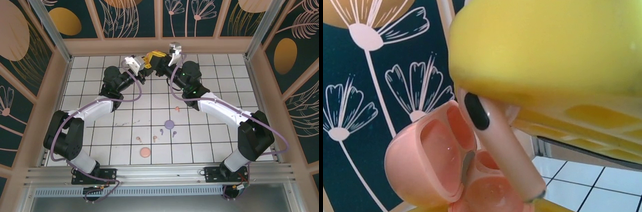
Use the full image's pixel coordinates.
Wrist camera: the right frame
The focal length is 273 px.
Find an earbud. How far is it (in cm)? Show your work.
Pixel: (504, 153)
Edge pixels: (479, 96), (544, 192)
Apparent size = √((544 − 479)² + (192 − 96)²) = 116 px
Real size ≈ 2.3 cm
Depth = focal length × real size / apparent size = 273 × 2.3 / 116 = 5.4 cm
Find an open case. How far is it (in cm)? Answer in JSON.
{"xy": [418, 166], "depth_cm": 5.9}
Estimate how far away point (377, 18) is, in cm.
45.5
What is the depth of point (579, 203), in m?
0.572
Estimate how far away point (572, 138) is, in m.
0.080
